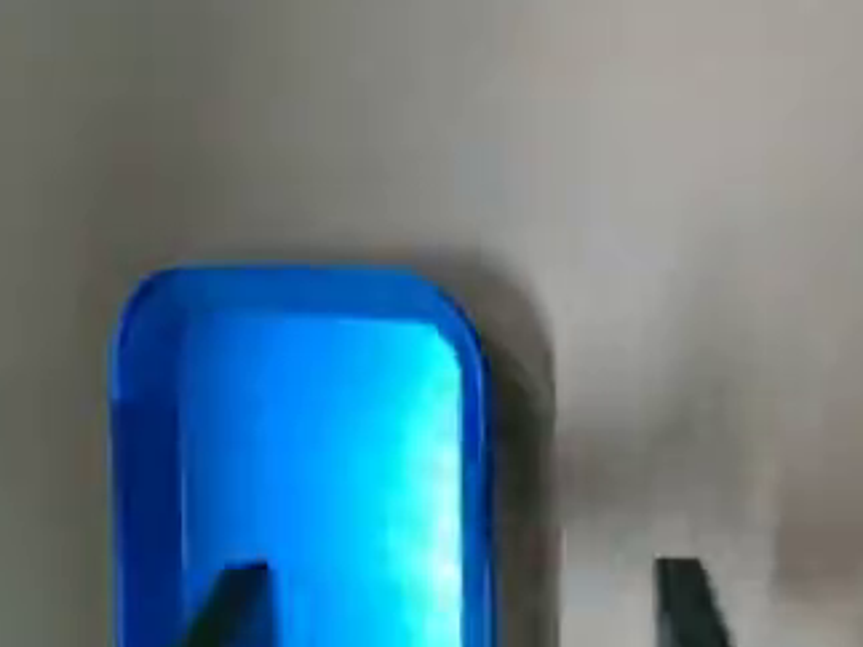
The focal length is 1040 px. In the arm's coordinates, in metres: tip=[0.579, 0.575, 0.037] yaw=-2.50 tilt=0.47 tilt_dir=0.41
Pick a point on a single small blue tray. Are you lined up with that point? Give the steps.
Single small blue tray: pixel (311, 495)
Where the gripper would land: (572, 528)
Error right in the picture ≈ -0.057 m
Error up in the picture ≈ 0.000 m
Picture right, in the arm's axes = (cos(yaw), sin(yaw)) = (cos(-2.50), sin(-2.50)) = (-0.801, -0.598)
Picture up, in the arm's axes = (-sin(yaw), cos(yaw)) = (0.598, -0.801)
Move = error right * picture right + error up * picture up = -0.057 * (-0.801, -0.598) + 0.000 * (0.598, -0.801) = (0.046, 0.034) m
Target = tip + move = (0.579, 0.575) + (0.046, 0.034) = (0.625, 0.609) m
Distance to move = sqrt(0.046^2 + 0.034^2) = 0.057 m
Lined up (within 0.02 m)? 0.057 >= 0.02, so no
